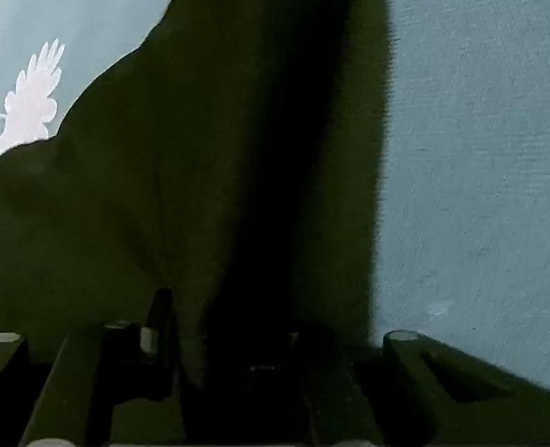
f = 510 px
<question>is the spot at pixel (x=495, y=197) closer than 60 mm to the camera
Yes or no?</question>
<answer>No</answer>
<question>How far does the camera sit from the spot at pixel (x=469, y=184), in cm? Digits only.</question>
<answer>11.5</answer>
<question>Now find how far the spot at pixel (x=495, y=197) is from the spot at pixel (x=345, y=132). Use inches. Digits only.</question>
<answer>1.9</answer>
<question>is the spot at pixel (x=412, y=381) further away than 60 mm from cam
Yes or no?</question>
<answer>Yes</answer>
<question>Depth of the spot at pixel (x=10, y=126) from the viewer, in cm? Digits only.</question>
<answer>39.2</answer>
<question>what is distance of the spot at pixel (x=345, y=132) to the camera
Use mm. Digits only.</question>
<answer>143</answer>
